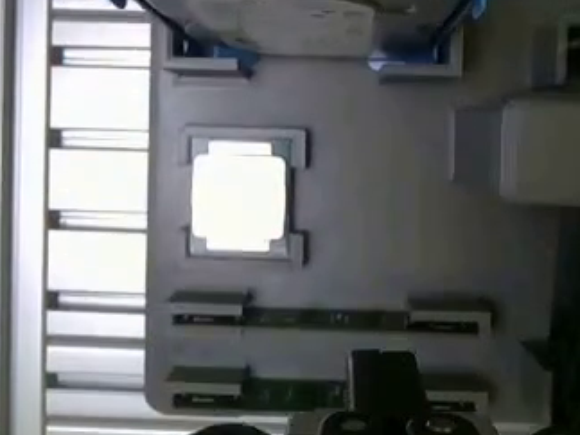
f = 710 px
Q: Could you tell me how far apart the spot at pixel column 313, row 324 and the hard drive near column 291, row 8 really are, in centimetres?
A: ~16.7 cm
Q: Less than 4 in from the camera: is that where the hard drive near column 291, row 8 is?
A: no
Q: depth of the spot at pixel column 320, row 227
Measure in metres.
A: ~0.333 m
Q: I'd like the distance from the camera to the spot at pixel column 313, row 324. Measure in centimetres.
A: ~33.9 cm
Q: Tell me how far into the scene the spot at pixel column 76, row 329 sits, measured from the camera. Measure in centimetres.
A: ~35.9 cm
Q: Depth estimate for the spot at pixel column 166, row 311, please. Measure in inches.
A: ~13.5 in
